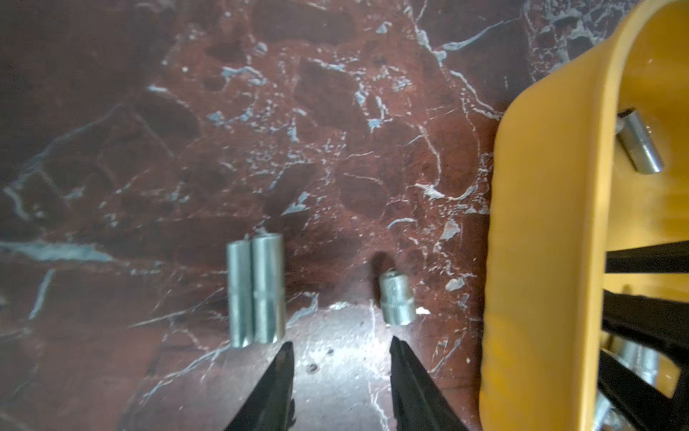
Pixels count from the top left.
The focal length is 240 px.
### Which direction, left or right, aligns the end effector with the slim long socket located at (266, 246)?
I'd say left.

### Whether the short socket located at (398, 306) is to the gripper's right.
Yep

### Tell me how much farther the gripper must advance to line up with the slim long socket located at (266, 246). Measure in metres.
Approx. 0.032 metres.

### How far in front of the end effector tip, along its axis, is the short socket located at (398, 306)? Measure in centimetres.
3.4 centimetres ahead.

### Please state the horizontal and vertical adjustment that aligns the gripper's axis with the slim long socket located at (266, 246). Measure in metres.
Move the gripper 0.036 metres to the left and 0.025 metres up.

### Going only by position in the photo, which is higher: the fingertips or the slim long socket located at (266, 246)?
In the photo, the slim long socket located at (266, 246) appears higher than the fingertips.

